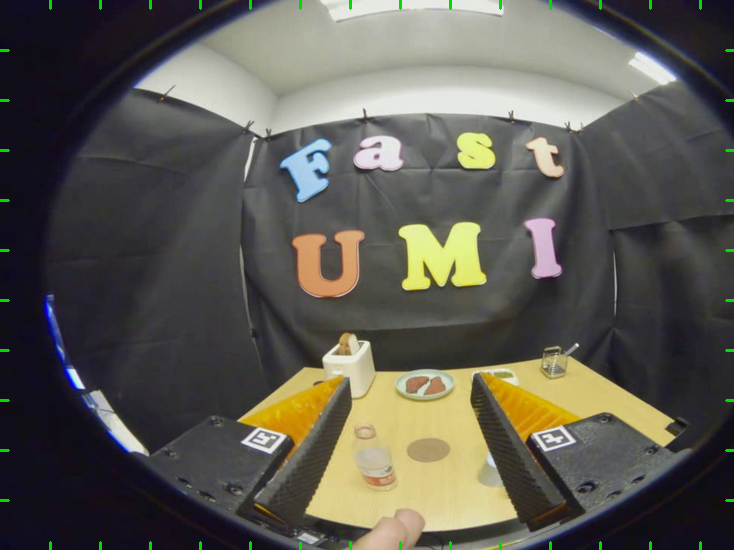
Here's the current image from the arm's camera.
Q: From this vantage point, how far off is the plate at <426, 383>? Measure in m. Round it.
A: 0.73 meters
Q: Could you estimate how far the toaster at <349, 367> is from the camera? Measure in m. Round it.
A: 0.70 meters
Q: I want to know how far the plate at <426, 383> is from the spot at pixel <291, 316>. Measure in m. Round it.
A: 0.65 meters
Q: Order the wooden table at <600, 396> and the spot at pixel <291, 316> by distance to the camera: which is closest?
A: the wooden table at <600, 396>
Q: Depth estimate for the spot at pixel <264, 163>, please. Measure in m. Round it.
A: 1.15 meters
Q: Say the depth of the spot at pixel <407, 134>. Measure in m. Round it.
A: 1.06 meters
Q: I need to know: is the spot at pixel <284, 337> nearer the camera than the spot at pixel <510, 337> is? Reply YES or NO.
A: NO
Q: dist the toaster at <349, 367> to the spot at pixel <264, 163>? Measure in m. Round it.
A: 1.21 meters
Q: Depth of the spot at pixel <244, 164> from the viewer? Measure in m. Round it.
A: 1.07 meters
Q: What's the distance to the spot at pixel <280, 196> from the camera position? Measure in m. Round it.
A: 1.12 meters
